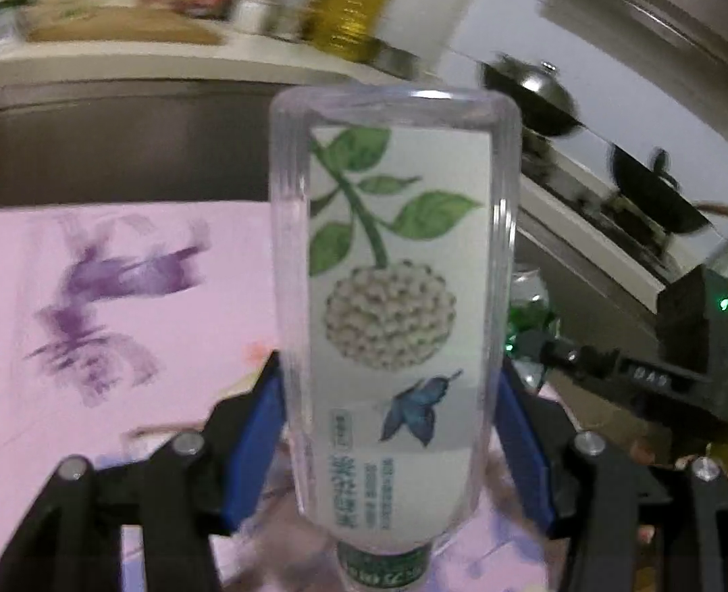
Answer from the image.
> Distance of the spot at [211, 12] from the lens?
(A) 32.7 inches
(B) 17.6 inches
(A)
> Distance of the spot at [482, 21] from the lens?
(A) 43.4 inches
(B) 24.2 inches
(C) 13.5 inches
(A)
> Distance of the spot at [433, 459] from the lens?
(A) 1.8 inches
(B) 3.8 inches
(B)
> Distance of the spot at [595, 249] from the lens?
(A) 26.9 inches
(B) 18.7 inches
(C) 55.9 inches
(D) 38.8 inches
(A)
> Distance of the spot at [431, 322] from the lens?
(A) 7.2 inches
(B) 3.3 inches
(B)
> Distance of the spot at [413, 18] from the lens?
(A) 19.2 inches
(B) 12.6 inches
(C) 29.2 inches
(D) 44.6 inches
(D)
